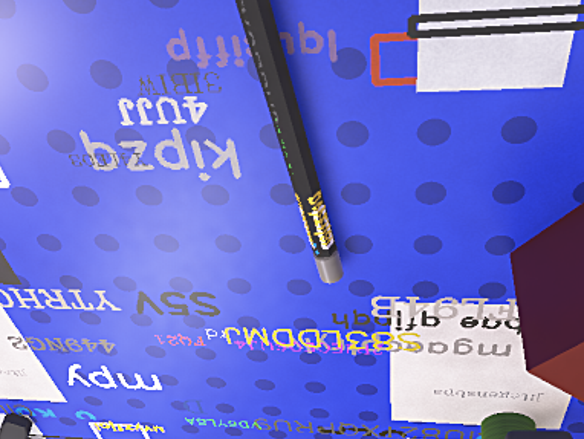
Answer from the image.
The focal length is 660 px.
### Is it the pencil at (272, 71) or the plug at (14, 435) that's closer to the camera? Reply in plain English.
The pencil, it seems.

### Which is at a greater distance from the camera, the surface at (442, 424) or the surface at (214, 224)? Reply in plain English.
The surface at (442, 424) is more distant.

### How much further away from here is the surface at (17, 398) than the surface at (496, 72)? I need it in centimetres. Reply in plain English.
Just about 15.4 centimeters.

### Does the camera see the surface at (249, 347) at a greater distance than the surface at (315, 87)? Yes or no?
Yes

